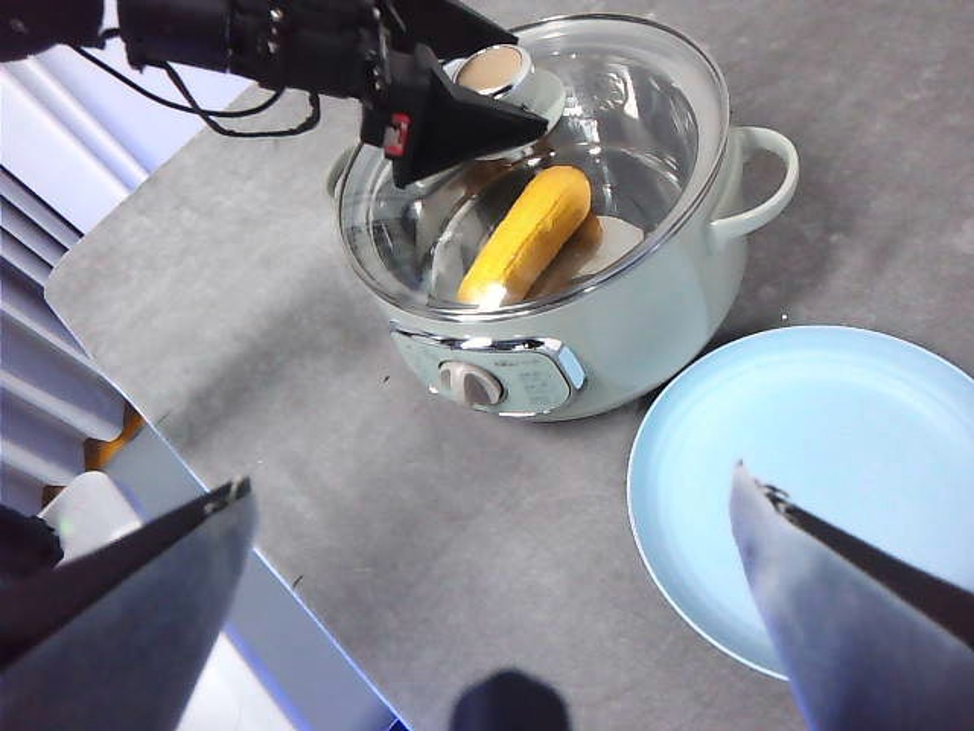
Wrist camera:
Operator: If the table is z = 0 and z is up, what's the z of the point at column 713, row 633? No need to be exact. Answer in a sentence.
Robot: Measured up from the table, the point at column 713, row 633 is at 16 mm.
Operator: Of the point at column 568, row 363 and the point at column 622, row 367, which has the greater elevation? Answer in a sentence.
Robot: The one that's higher is the point at column 568, row 363.
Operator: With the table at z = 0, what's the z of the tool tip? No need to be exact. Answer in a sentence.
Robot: The tool tip's height over the table is 283 mm.
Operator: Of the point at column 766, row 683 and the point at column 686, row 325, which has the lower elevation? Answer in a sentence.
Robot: The one that's lower is the point at column 766, row 683.
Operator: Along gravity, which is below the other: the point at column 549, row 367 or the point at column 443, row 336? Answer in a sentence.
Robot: Of the point at column 549, row 367 and the point at column 443, row 336, the point at column 549, row 367 is lower.
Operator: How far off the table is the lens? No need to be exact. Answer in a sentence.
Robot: The camera is 403 mm above the table.
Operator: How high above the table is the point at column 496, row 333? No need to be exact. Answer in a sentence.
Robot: Relative to the table, the height of the point at column 496, row 333 is 121 mm.
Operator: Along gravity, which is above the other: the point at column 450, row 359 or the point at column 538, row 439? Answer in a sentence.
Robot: The one that's higher is the point at column 450, row 359.
